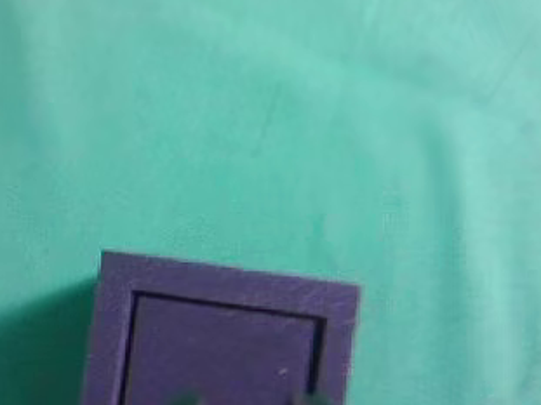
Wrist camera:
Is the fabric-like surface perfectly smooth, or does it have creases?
It has some soft creases and folds in it.
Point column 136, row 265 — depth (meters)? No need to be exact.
0.26 m.
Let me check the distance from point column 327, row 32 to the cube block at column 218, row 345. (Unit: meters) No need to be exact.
0.14 m.
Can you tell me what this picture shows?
A purple, square-looking object with a recessed panel on its face sits on a creased teal-green surface, partly cut off by the bottom of the photo.
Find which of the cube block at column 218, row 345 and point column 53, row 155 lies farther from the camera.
Point column 53, row 155.
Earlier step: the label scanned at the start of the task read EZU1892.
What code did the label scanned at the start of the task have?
The scanned label read EZU1892.
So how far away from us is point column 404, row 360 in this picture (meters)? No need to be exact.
0.33 m.
